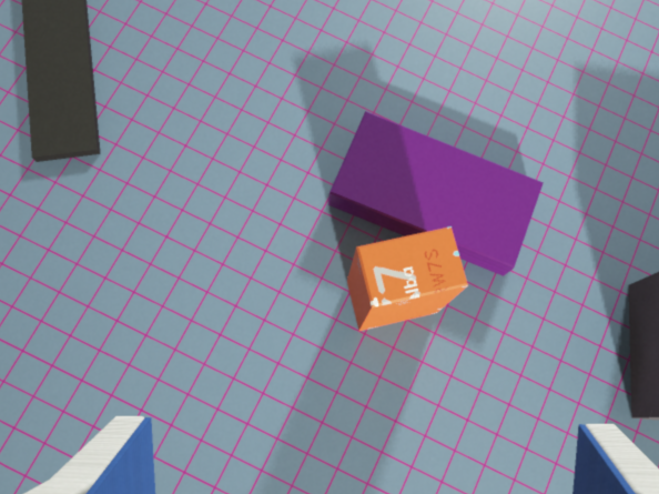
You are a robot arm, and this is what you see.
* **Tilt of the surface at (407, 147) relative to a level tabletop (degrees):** 0
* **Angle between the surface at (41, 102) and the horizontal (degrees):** 0
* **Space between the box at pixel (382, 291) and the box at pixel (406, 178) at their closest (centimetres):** 0.9
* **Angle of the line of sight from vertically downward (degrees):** 16
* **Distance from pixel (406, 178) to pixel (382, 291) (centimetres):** 7.2
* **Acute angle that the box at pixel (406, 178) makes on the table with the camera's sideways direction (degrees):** 22
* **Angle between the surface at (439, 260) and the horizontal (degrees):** 0
